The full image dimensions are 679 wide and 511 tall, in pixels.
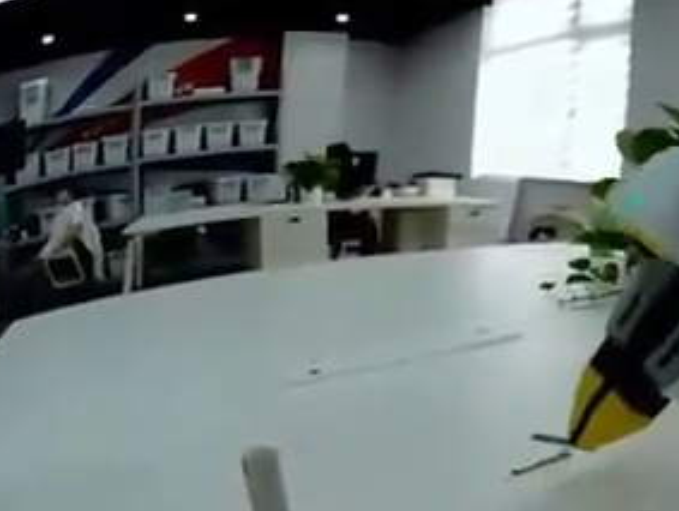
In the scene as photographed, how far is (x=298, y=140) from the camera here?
17.451 ft

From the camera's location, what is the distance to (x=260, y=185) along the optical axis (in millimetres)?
5147

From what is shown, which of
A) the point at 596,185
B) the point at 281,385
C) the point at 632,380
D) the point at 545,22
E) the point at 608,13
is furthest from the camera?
the point at 545,22

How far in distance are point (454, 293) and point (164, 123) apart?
476.3cm

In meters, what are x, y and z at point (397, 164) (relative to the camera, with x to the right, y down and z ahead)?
(0.603, -1.033, 5.710)

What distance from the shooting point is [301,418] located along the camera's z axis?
0.41 meters

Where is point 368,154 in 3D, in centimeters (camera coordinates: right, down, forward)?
(19.2, -79.0, 397.0)

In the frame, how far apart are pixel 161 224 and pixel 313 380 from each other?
278.2cm

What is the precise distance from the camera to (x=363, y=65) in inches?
218.35

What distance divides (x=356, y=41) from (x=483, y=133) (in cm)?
211.3

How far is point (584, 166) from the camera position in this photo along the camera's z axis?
3.22 meters

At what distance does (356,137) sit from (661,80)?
3.51m

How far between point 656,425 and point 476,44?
4684 millimetres

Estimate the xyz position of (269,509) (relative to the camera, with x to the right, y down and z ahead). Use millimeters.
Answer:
(-42, 124, 236)

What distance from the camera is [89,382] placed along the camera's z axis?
0.53m

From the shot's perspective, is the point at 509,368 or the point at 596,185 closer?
the point at 509,368

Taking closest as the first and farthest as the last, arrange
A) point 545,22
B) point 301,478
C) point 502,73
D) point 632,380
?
point 632,380
point 301,478
point 545,22
point 502,73

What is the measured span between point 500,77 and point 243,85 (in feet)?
8.28

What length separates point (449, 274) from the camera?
94.9 centimetres

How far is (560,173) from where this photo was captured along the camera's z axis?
344.3 cm

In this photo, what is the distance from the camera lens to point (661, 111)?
2453 millimetres

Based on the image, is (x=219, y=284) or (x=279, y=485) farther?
(x=219, y=284)

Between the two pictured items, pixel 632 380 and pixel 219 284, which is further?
pixel 219 284
